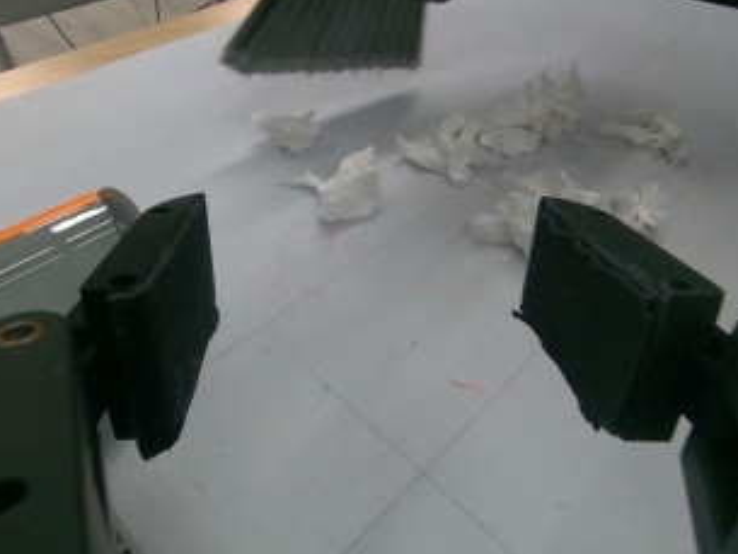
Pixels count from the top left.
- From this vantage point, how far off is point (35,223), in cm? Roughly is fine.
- About 26 cm
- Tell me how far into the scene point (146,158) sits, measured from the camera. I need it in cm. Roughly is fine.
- About 32 cm
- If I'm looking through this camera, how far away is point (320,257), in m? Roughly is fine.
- About 0.26 m
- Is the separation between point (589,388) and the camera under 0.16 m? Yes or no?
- Yes
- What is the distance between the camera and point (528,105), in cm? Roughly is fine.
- About 37 cm
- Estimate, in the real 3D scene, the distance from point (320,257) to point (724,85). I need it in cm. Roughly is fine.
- About 34 cm
